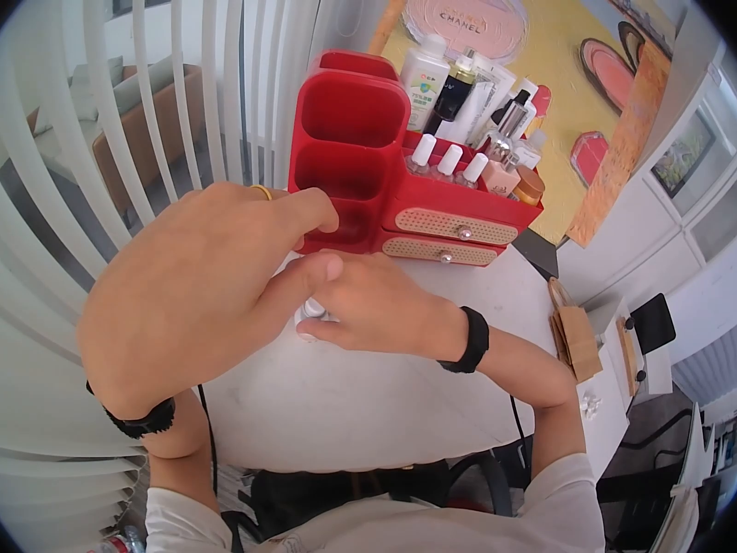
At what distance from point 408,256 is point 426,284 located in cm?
5.5

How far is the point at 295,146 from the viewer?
0.294m

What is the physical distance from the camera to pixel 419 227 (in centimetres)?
36.7

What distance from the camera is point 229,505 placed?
2.129 ft

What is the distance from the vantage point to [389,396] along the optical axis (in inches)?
13.51

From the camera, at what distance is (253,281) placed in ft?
0.319

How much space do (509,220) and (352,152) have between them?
0.232 meters

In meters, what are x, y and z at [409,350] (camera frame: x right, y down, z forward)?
(0.034, 0.061, 0.227)

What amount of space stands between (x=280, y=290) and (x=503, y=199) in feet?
1.030

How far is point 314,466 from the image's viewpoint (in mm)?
293

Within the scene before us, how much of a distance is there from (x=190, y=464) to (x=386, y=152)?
39.6 centimetres

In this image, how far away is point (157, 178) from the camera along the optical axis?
0.408 metres

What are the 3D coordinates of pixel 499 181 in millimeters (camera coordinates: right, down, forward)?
(166, -119, 318)

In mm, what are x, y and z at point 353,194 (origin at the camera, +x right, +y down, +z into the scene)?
(-22, -120, 403)

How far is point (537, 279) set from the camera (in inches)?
20.85

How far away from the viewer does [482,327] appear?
0.246 meters

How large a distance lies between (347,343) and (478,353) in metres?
0.119
